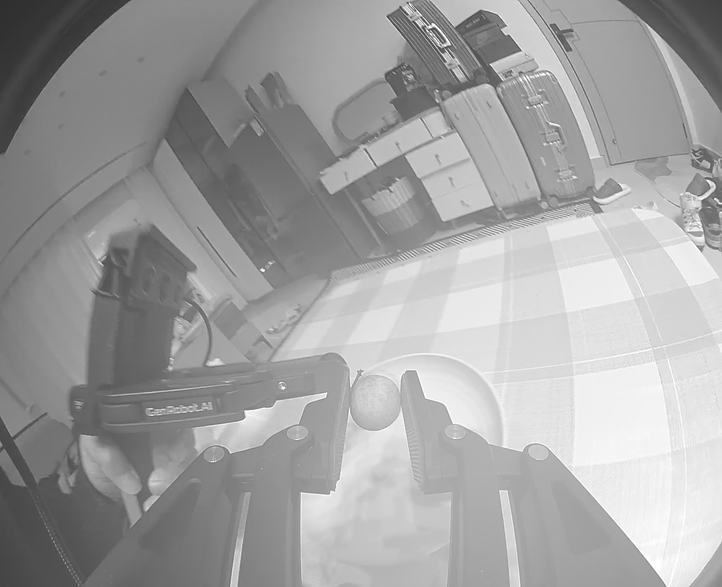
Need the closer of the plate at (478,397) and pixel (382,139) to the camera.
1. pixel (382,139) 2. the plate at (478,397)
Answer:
2.
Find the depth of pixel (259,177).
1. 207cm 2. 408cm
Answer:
1.
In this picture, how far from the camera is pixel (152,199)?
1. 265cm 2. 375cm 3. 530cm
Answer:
1.
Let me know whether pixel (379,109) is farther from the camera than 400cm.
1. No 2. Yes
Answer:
1.
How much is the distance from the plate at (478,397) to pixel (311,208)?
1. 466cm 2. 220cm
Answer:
2.
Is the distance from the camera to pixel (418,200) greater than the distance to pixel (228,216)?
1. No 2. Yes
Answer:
1.
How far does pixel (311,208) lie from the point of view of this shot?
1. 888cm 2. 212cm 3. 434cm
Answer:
2.
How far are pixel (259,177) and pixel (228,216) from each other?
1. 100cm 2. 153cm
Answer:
1.
